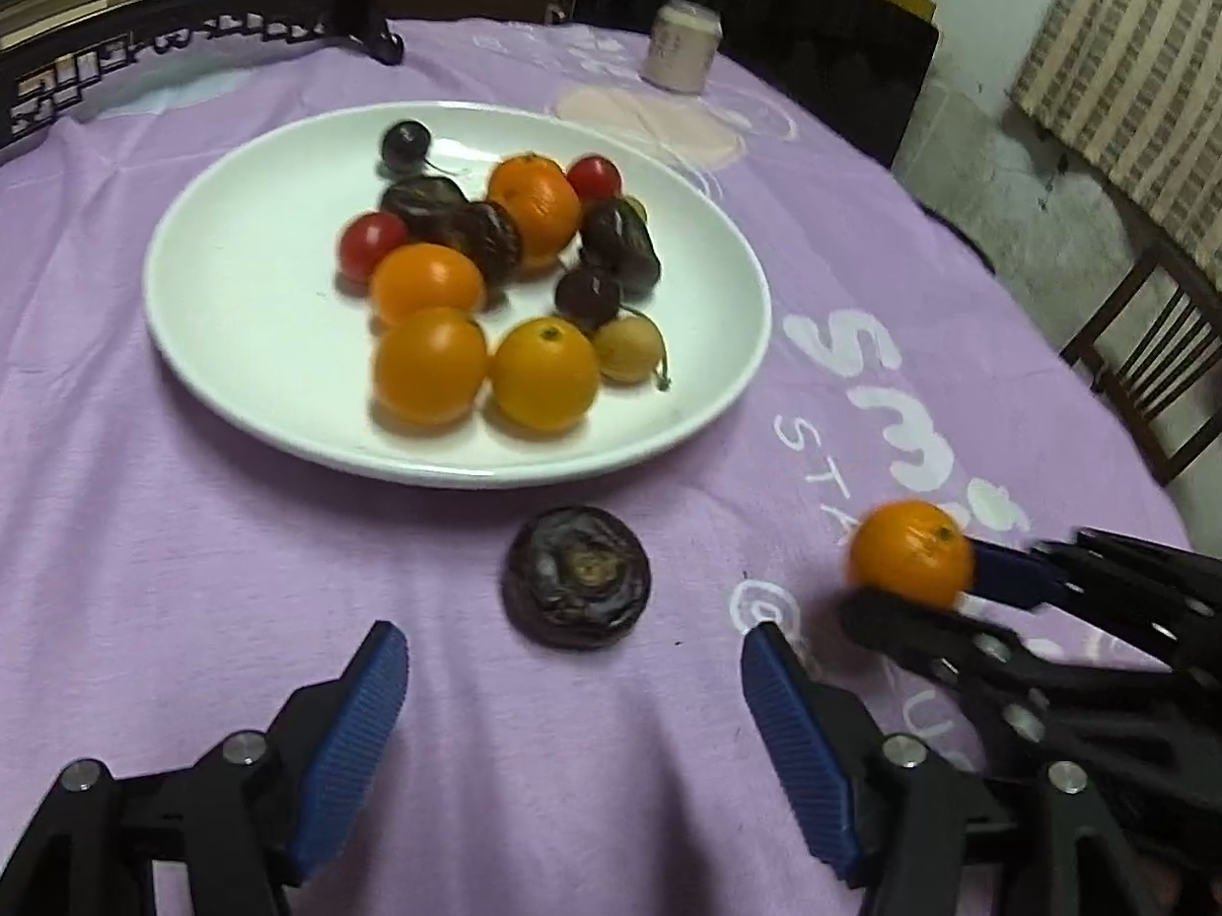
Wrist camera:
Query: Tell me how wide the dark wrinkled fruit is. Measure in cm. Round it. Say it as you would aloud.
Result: four centimetres
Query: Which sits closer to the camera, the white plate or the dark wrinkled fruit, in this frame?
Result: the dark wrinkled fruit
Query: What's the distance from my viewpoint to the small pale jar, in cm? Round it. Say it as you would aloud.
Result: forty-six centimetres
